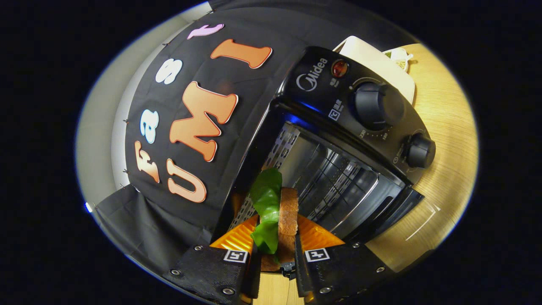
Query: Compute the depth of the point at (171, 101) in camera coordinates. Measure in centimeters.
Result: The depth is 48.8 centimeters.
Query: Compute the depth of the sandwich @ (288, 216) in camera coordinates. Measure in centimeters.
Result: The depth is 10.5 centimeters.
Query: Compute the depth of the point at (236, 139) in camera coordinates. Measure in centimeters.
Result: The depth is 53.4 centimeters.
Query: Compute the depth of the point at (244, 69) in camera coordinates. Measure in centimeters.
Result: The depth is 43.7 centimeters.
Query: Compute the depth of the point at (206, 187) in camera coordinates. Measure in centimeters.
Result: The depth is 62.3 centimeters.
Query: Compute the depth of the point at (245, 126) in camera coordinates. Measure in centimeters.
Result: The depth is 51.5 centimeters.
